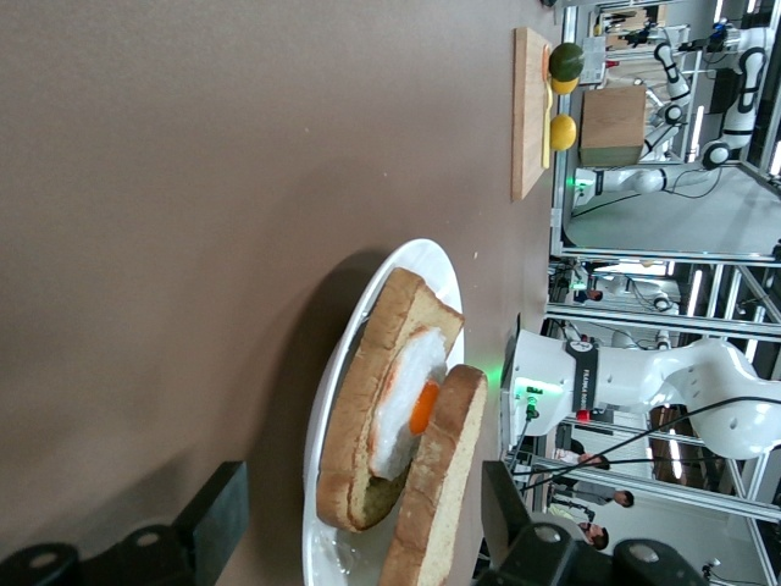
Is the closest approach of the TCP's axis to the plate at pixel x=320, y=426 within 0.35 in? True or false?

false

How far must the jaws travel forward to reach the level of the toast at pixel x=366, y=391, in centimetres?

About 6.7 cm along the axis.

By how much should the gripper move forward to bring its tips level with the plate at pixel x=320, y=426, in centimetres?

Close to 1.0 cm.

